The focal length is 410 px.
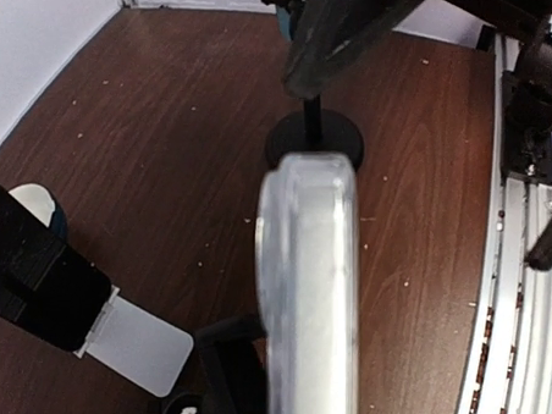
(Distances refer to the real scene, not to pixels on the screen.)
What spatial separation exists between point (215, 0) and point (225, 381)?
77.4cm

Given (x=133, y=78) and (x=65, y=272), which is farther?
(x=133, y=78)

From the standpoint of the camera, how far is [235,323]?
0.460ft

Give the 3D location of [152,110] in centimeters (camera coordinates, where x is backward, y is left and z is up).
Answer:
(-54.7, 17.3, 13.5)

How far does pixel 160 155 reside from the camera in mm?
497

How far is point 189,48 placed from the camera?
2.030 feet

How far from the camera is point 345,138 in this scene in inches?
18.02

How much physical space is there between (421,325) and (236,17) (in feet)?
1.858

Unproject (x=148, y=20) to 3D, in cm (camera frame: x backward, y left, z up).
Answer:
(-69.4, 24.2, 35.0)

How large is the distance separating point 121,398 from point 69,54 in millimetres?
632

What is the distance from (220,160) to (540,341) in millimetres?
398

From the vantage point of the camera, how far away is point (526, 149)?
1.389 feet

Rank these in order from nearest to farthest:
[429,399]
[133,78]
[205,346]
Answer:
[205,346], [429,399], [133,78]

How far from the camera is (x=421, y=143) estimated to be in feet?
1.516

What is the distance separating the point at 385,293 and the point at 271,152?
20.2cm

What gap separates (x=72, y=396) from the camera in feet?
1.139

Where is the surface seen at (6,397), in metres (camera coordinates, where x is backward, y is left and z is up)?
(-0.350, 0.299, -0.199)

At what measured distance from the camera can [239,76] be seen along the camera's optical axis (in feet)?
1.843

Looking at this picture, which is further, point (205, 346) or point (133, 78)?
point (133, 78)

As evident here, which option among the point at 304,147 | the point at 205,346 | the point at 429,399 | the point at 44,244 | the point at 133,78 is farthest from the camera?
the point at 133,78

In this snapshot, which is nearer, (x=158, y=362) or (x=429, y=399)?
(x=429, y=399)

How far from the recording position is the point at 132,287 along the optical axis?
1.327ft

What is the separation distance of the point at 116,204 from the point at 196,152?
115mm
